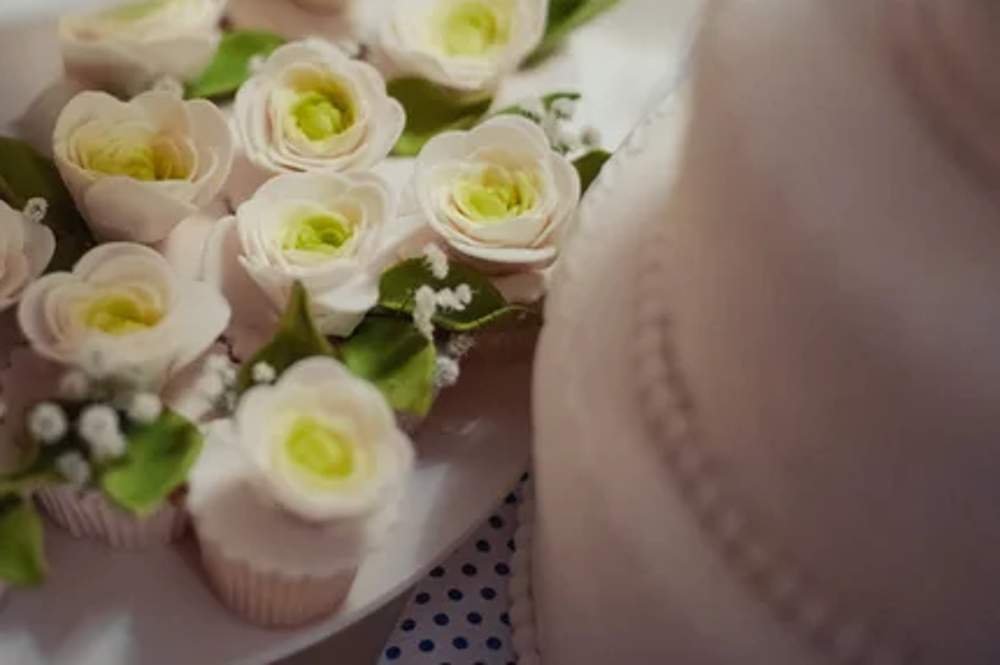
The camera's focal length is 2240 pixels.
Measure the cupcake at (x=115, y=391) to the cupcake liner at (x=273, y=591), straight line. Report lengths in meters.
approx. 0.075 meters
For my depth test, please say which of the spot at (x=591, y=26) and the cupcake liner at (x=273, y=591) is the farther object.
the spot at (x=591, y=26)
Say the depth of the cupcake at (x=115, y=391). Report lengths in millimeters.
approx. 663 millimeters
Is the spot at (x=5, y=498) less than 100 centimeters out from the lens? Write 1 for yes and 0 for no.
1
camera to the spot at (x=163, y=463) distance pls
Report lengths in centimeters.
approx. 66.1 centimeters
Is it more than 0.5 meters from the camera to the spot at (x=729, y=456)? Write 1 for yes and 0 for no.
1
